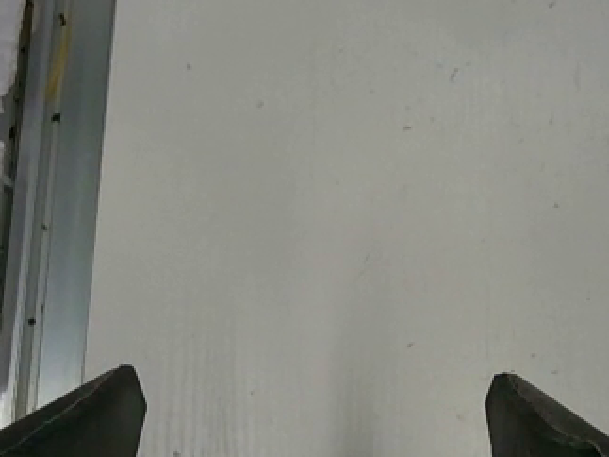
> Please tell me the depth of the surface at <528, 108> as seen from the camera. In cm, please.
32.4 centimetres
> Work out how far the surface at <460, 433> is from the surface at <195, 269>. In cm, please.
12.8 centimetres
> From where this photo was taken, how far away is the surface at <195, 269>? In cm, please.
31.2 centimetres
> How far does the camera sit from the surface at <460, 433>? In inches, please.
11.0 inches
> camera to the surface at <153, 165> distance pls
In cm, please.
33.0 centimetres
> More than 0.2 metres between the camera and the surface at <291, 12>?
yes
